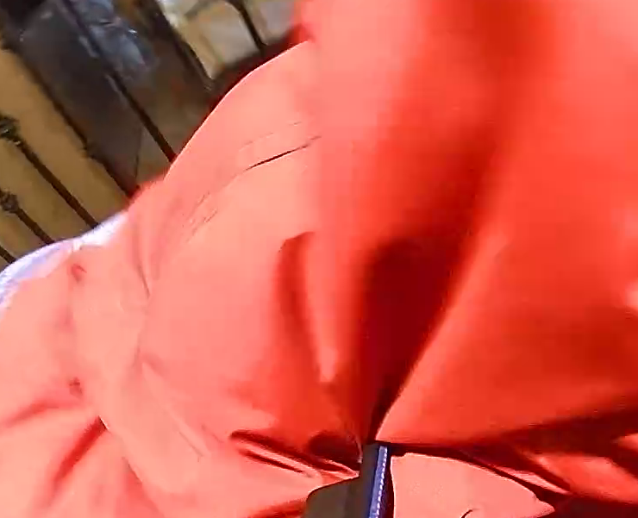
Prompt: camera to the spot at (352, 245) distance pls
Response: 0.100 metres

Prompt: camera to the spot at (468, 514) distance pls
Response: 0.088 metres

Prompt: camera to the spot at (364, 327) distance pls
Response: 0.103 metres

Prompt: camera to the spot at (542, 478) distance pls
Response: 0.093 metres

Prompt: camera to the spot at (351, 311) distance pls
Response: 0.102 metres

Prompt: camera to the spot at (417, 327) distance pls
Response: 0.101 metres

